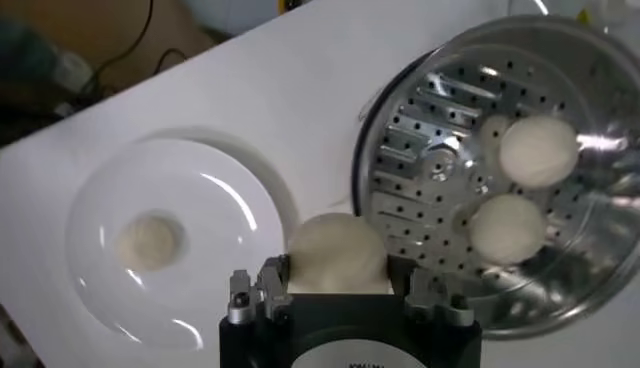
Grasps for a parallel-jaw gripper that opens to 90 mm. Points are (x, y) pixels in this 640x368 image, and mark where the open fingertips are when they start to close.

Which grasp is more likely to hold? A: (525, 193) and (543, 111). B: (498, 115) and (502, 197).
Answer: A

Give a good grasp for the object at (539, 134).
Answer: [[527, 194], [538, 109]]

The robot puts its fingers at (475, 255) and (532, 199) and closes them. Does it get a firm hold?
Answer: Yes

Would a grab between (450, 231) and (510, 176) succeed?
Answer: No

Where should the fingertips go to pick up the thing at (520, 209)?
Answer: [[485, 264], [521, 190]]

